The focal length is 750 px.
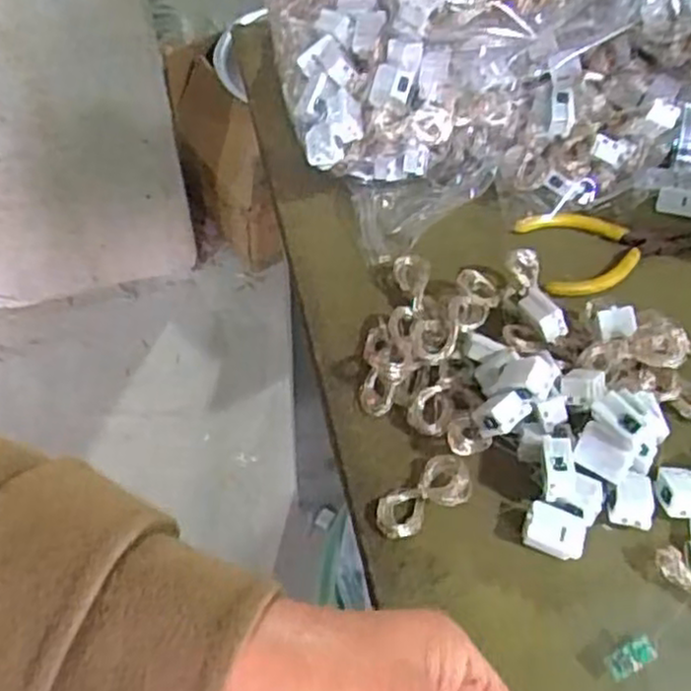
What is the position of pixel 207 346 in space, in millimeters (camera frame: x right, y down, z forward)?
(-235, 1, 1279)

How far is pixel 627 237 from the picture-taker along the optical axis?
0.46 meters

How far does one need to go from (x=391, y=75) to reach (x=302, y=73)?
0.07 meters

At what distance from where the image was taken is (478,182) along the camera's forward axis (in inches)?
18.05

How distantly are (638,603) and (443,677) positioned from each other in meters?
0.13

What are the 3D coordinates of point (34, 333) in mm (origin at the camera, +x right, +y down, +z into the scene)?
(-533, -20, 1292)

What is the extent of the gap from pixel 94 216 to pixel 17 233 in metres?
0.12

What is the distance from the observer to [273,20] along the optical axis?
50.0 centimetres

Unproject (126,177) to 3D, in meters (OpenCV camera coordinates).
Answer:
(-0.331, -0.254, 1.136)

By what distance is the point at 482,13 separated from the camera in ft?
1.29

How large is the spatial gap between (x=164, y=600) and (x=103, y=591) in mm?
20

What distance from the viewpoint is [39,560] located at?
0.24 metres

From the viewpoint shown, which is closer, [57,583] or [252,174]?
[57,583]

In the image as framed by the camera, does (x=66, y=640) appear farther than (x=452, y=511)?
No

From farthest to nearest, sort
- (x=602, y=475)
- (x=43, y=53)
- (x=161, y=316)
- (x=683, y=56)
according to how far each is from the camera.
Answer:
(x=161, y=316)
(x=43, y=53)
(x=683, y=56)
(x=602, y=475)

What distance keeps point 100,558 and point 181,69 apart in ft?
3.91

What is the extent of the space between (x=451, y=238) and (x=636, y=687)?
0.27 metres

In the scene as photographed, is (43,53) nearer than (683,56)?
No

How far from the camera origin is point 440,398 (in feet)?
1.27

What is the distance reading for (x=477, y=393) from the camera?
1.287 feet

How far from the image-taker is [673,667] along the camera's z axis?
12.73 inches

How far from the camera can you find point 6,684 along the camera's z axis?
9.28 inches

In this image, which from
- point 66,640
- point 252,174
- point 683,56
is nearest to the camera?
point 66,640
